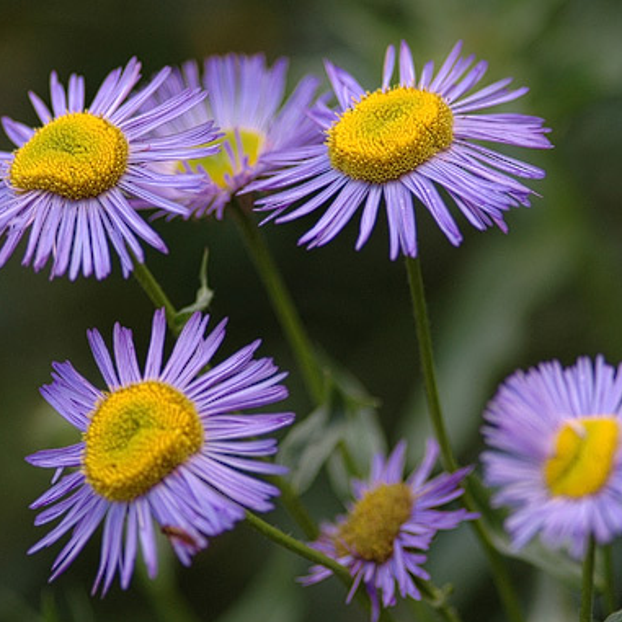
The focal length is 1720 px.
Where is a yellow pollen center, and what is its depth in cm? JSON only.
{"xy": [390, 134], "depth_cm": 21.2}
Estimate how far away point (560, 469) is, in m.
0.195
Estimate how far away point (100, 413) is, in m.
0.205
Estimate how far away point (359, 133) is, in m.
0.214
